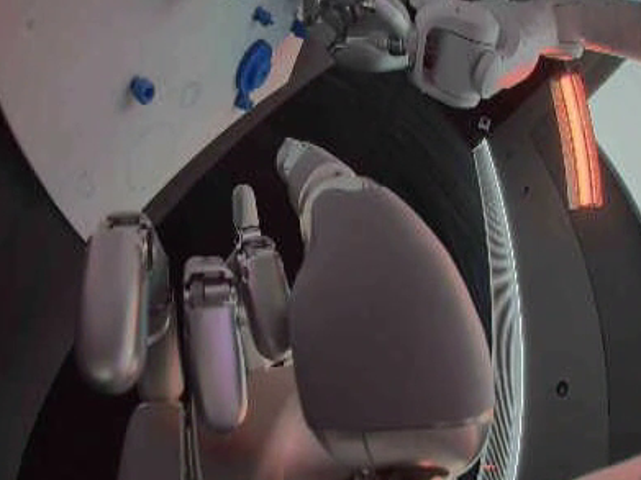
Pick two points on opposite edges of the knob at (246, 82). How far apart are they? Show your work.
Physical span ~ 7.6 cm
Opposite edges: (235, 105), (266, 43)
Apparent span = sqrt((266 - 235)**2 + (105 - 43)**2) = 69 px
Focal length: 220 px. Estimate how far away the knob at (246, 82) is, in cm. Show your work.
Depth = focal length * physical span / apparent span = 220 * 7.6 / 69 = 24.2 cm
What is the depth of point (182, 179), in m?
0.287
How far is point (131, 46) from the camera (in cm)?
9.2
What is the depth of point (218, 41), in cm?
16.6
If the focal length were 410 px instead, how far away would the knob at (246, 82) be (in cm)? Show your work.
Depth = focal length * physical span / apparent span = 410 * 7.6 / 69 = 45.2 cm
